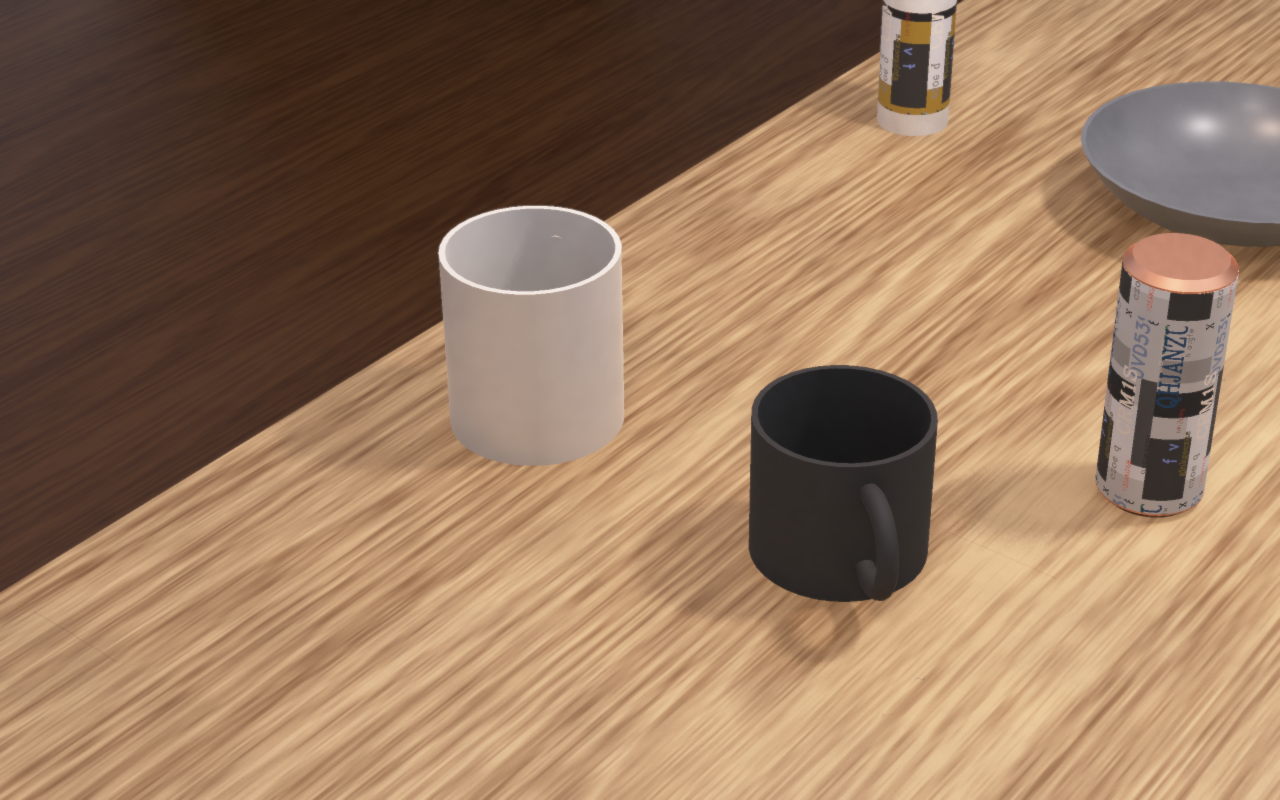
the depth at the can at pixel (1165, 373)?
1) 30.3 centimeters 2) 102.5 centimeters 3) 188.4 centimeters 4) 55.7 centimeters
2
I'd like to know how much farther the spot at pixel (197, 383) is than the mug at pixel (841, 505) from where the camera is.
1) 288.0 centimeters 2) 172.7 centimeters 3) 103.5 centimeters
2
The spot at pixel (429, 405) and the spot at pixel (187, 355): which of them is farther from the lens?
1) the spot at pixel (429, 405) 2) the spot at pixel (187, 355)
2
